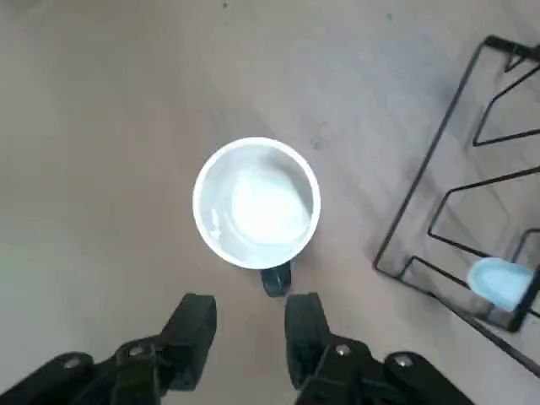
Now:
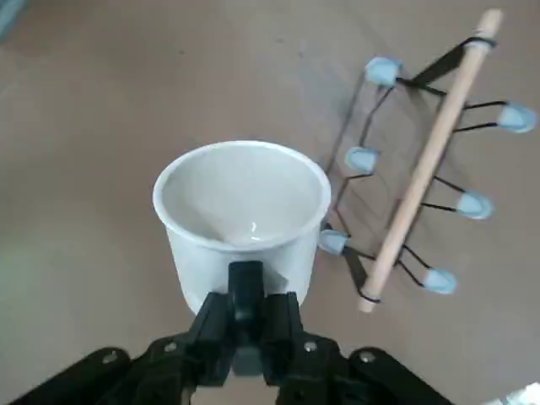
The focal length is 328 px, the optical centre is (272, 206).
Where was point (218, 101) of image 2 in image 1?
[267, 73]
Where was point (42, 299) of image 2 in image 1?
out of view
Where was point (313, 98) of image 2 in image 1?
[404, 77]
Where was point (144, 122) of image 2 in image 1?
[163, 95]
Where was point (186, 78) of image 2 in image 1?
[228, 41]
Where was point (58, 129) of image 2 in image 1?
[48, 96]
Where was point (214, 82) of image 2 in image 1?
[266, 47]
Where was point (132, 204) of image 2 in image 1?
[130, 205]
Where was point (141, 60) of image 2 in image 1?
[170, 13]
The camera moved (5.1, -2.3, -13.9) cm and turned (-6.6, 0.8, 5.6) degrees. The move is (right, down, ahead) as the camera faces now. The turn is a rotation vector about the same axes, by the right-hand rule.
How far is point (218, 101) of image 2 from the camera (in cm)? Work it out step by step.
Same point in image 1: (267, 73)
Lens distortion: small
Without the rotation = (267, 73) rotated by (6.6, -0.8, -5.6) degrees = (246, 28)
Disparity in y = 28 - 101 = -73 px
Pixels from centre = 28 - 206 = -178 px
Depth = (focal length × move down - pixels from centre × move ahead) / disparity = (328 × (-2.3) - (-178) × (-13.9)) / (-73) = (-754.4 - 2474.2) / (-73) = -3228.6 / (-73) = 44.2 cm
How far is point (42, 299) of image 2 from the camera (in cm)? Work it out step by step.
Same point in image 1: out of view, so can't triangulate
Depth ≈ 53.2 cm
